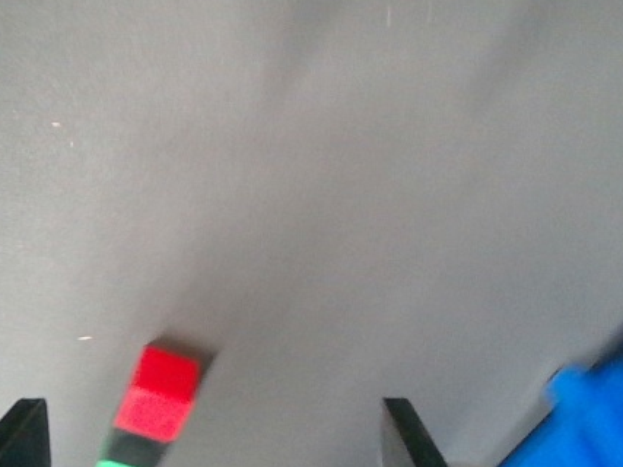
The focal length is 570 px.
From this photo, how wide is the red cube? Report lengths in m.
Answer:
From the image, the width of the red cube is estimated at 0.034 m.
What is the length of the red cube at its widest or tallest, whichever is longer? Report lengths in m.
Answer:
Taking its longest dimension, the red cube measures about 0.048 m.
